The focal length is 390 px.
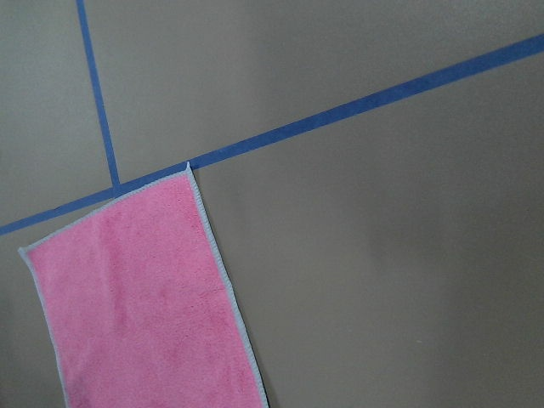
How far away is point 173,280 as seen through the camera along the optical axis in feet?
1.145

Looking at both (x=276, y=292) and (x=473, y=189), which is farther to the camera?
(x=276, y=292)

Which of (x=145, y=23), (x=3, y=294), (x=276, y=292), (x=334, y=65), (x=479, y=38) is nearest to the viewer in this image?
(x=479, y=38)

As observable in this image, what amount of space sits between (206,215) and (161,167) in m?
0.064

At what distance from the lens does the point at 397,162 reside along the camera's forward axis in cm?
26.5

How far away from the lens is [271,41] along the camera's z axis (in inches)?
12.00

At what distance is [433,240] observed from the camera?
0.841 ft

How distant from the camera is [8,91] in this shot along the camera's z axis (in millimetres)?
456

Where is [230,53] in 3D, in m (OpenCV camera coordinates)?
(-0.034, -0.123, 0.321)

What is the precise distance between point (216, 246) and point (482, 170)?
20.6 cm

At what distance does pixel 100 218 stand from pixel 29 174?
0.123 metres

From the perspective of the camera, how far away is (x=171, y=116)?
349 mm

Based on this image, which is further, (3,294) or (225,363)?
(3,294)

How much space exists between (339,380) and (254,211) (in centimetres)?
14.2

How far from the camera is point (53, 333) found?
1.399ft

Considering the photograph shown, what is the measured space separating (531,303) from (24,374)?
0.514 meters

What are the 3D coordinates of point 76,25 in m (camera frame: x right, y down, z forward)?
(-0.201, -0.182, 0.401)

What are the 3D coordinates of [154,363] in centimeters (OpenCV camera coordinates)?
(-10.9, 14.8, 36.1)

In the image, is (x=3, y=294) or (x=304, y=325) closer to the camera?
(x=304, y=325)

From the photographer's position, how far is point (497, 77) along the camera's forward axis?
0.781 feet

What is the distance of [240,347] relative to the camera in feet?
1.052

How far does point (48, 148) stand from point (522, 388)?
18.49 inches

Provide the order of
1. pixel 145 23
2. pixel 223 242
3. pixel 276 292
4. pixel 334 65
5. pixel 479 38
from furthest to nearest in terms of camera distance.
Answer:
pixel 145 23 → pixel 223 242 → pixel 276 292 → pixel 334 65 → pixel 479 38
